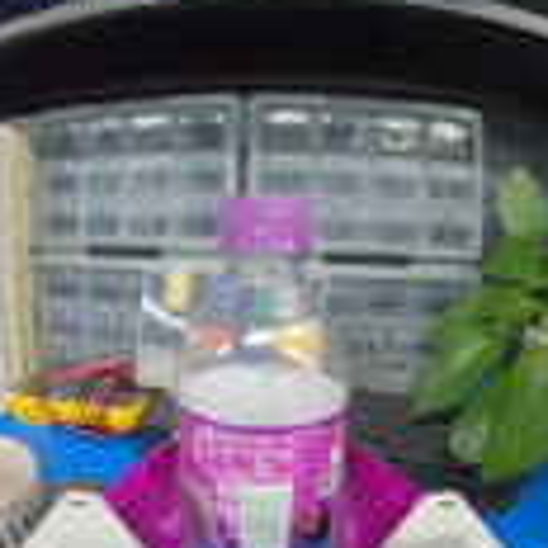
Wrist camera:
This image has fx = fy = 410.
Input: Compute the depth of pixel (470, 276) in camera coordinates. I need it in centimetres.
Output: Pixel (470, 276) sits about 44.3 centimetres away.
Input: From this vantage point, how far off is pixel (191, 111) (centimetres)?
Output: Maybe 44.1 centimetres.
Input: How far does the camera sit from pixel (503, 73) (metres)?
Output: About 0.425 metres from the camera.
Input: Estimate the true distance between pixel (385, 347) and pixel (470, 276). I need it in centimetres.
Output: Roughly 13.0 centimetres in a straight line.
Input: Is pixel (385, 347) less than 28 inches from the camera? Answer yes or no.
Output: yes
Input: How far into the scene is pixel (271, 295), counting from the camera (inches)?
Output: Close to 4.7 inches.
